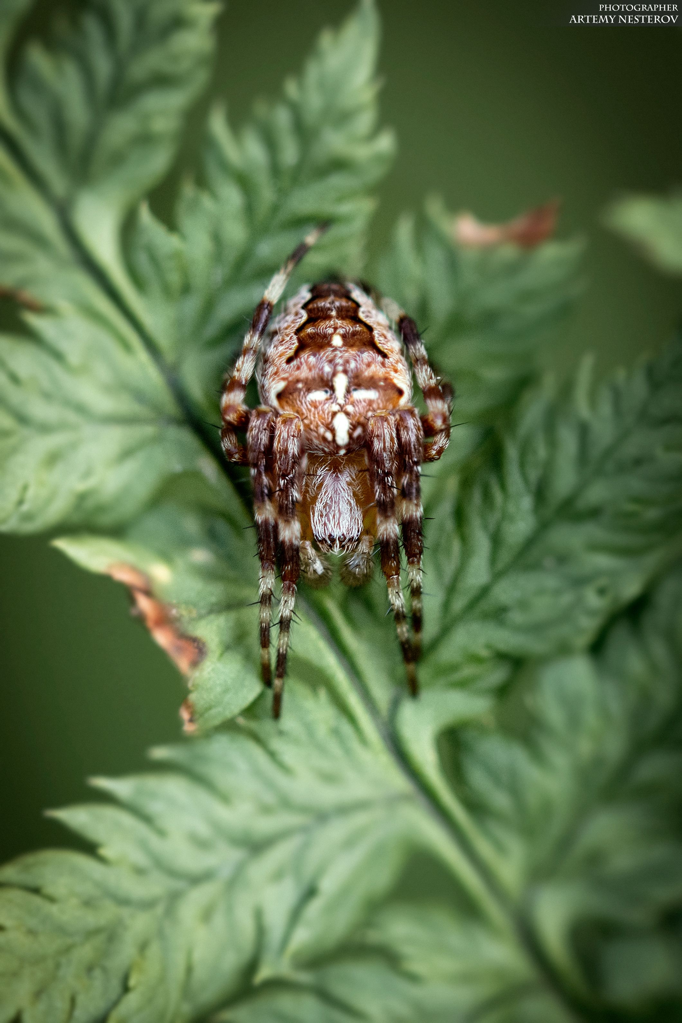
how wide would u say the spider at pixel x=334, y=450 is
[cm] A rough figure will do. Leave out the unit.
1
